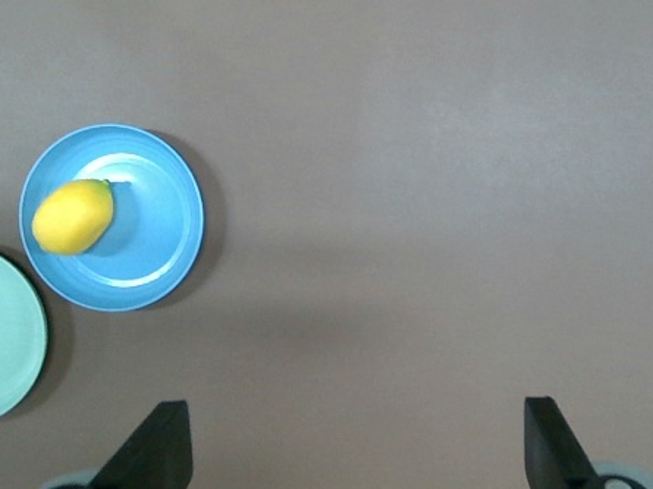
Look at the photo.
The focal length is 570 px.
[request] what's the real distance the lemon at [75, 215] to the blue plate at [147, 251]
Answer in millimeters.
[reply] Straight line: 82 millimeters.
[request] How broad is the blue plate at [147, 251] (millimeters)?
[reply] 199 millimeters wide.
